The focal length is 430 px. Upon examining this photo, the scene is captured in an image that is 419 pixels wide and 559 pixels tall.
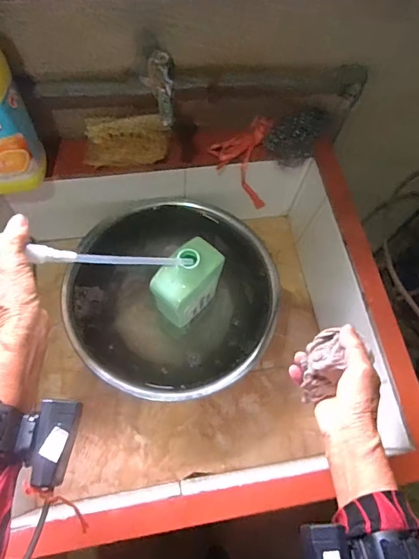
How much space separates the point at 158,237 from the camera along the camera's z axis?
0.884 m

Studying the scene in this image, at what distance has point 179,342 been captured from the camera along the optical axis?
691mm

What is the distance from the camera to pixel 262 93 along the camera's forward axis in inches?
27.72

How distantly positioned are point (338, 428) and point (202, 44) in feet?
1.867

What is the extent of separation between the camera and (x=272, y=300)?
690mm

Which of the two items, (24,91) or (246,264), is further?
(246,264)

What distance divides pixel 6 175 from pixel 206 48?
0.352 meters

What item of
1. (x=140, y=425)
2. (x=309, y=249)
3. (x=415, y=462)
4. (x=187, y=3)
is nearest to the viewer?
(x=415, y=462)

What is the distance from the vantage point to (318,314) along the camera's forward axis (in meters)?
0.778

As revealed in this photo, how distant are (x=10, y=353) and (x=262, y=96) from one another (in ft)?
1.846

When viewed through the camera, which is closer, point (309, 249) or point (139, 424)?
point (139, 424)

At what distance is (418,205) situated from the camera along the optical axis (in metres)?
1.169

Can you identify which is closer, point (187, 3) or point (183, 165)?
point (187, 3)

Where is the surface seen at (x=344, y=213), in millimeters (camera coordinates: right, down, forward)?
(214, -105, 675)

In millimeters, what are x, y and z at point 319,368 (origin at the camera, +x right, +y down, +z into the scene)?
(117, 94, 451)

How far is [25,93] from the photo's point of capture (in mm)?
569

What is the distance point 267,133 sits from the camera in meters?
0.697

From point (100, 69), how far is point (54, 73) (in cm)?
6.2

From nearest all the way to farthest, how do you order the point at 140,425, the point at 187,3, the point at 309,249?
the point at 187,3 → the point at 140,425 → the point at 309,249

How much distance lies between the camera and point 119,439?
68.3cm

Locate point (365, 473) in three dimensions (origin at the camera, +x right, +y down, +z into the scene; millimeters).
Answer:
(141, 175, 384)

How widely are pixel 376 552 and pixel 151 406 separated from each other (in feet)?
1.377

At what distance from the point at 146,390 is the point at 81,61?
47.5 centimetres
